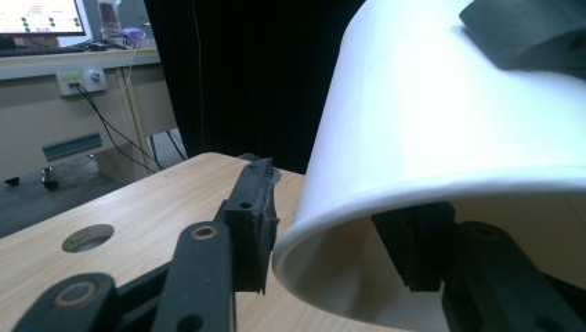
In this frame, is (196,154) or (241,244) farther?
(196,154)

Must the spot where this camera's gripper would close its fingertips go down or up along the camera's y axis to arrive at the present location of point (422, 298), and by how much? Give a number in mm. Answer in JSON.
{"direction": "down", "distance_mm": 40}

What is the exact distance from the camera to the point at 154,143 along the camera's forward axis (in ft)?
5.36

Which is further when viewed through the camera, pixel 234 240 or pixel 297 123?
pixel 297 123

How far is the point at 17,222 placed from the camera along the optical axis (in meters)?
1.38

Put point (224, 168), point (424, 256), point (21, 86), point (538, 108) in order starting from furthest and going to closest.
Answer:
point (21, 86) → point (224, 168) → point (424, 256) → point (538, 108)

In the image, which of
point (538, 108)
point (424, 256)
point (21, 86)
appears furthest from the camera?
point (21, 86)

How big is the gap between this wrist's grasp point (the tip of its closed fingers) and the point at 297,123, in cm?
119.2

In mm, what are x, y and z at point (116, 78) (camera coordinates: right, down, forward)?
(-765, -381, 1298)

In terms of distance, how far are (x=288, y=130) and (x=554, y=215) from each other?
1247 mm

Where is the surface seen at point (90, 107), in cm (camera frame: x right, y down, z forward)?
(-84.6, -24.5, 124.8)

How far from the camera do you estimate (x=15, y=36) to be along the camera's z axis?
1273mm

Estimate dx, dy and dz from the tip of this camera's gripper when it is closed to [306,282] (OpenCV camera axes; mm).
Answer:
(-7, 22, -40)

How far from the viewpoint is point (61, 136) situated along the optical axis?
119.7 cm

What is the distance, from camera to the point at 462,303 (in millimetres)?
74

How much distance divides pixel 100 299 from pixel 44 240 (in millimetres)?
358

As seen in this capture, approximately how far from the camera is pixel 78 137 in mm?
1245

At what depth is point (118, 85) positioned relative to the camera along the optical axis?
1313mm

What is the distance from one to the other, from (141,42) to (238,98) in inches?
22.69

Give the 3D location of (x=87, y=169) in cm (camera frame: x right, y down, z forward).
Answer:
(-130.1, 2.6, 189.2)

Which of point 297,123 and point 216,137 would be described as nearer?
point 297,123

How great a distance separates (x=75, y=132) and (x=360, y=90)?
149.2cm

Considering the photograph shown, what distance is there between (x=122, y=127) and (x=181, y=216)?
4.043 ft

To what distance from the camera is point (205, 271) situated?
0.07 metres

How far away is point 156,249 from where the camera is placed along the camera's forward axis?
305 millimetres

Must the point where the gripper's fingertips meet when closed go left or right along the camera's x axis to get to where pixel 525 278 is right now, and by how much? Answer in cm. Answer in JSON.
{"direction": "right", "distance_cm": 3.6}

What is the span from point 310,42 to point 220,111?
1.756ft
